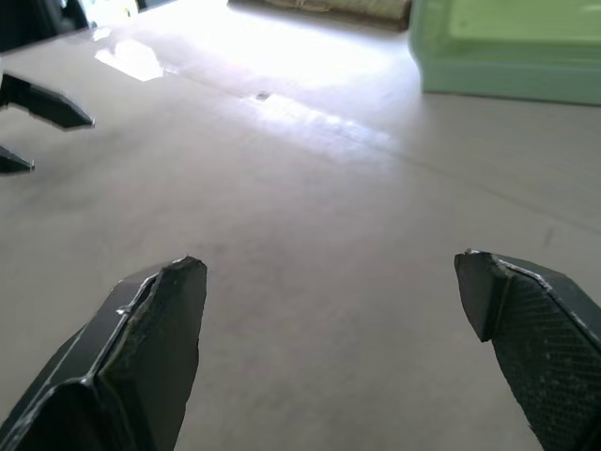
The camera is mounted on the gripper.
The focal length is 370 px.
<question>Which of the two, pixel 531,239 or pixel 160,308, is further from the camera?
A. pixel 160,308
B. pixel 531,239</question>
<answer>B</answer>
<question>Along the viewing direction, how far away is pixel 120,33?
A. 545 mm
B. 301 mm
C. 92 mm
D. 167 mm</question>
<answer>A</answer>
<question>Along the viewing direction, how far away is pixel 552,414?
A. 66 mm
B. 38 mm
C. 13 mm
D. 22 mm</question>
<answer>A</answer>
